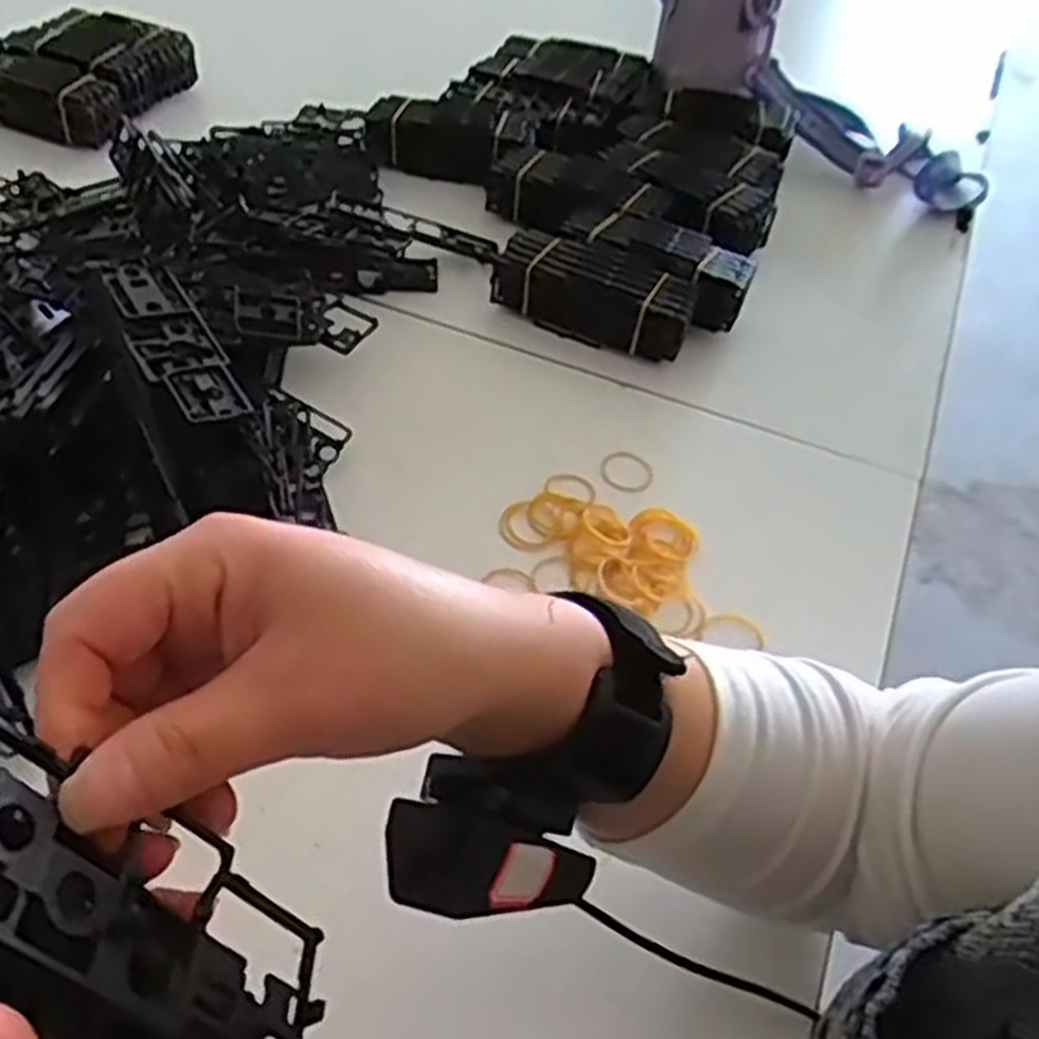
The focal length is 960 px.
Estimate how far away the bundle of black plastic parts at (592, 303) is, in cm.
62.4
